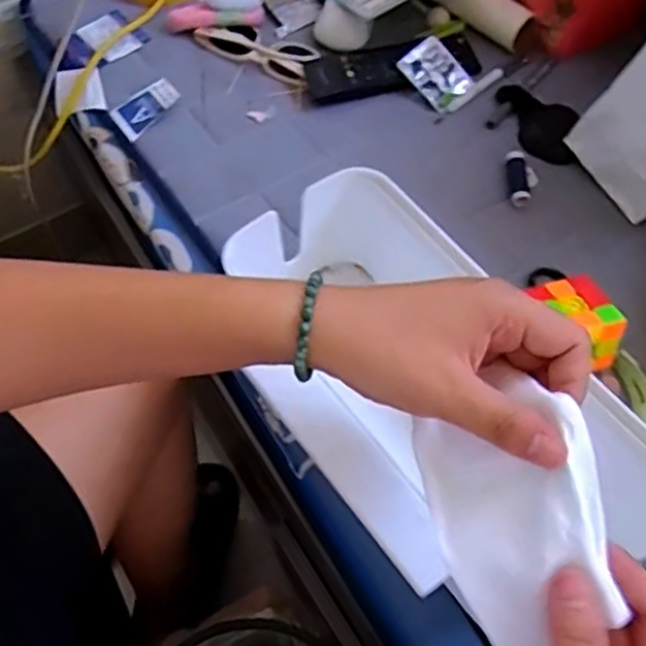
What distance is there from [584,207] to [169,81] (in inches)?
17.70

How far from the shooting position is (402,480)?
388 mm

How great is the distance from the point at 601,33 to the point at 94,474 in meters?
0.663

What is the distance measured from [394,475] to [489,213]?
33.5cm

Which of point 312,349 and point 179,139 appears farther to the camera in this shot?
point 179,139

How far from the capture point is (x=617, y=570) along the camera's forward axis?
0.287 m

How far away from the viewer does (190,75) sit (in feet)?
2.392

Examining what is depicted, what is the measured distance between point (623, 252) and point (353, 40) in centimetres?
37.2

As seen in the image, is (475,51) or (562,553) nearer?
(562,553)

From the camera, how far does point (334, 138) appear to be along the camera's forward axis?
2.225ft

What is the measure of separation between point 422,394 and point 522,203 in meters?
0.398

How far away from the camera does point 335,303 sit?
1.004 feet

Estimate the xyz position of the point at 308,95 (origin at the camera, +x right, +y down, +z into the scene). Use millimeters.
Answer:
(-16, -238, 702)

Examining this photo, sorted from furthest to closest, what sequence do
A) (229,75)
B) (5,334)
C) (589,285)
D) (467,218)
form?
(229,75) → (467,218) → (589,285) → (5,334)

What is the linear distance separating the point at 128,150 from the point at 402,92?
29.0 centimetres

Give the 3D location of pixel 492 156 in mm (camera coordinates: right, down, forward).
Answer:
(169, -166, 667)

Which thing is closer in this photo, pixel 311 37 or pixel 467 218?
pixel 467 218

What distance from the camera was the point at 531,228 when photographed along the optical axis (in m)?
0.633

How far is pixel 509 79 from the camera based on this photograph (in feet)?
2.366

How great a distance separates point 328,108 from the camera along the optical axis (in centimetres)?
69.4

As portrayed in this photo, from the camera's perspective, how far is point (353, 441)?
402 mm

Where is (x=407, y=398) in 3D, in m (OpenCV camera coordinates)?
(0.038, 0.034, 0.301)

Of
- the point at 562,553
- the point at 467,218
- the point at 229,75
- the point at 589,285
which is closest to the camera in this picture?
the point at 562,553
